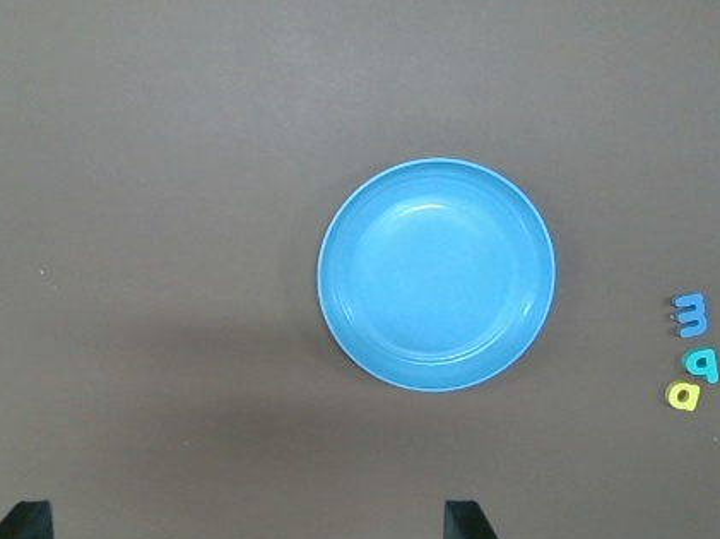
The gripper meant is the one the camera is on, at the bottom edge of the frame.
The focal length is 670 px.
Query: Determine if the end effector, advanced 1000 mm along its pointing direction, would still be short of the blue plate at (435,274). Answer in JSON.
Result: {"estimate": false}
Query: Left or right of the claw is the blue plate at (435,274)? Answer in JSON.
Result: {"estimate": "right"}
